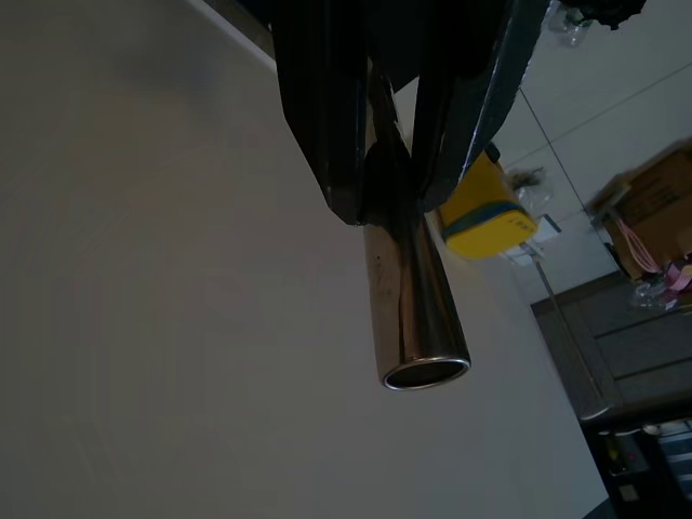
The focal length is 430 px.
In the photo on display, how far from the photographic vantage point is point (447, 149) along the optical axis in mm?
81

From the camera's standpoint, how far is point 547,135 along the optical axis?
115.8cm

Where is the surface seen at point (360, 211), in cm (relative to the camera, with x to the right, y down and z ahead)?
(0.3, -1.2, 9.5)

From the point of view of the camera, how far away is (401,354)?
81 millimetres

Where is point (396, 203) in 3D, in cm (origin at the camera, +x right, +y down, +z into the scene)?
(1.0, -1.3, 9.0)

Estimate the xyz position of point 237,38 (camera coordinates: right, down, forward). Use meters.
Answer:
(-0.185, -0.377, 0.703)

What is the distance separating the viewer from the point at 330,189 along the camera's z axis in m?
0.09

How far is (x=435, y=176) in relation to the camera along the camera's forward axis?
0.09 metres

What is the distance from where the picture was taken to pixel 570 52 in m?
0.93

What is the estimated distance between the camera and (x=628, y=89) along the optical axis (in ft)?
3.48

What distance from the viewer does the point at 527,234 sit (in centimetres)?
108.3

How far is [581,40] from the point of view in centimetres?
87.4
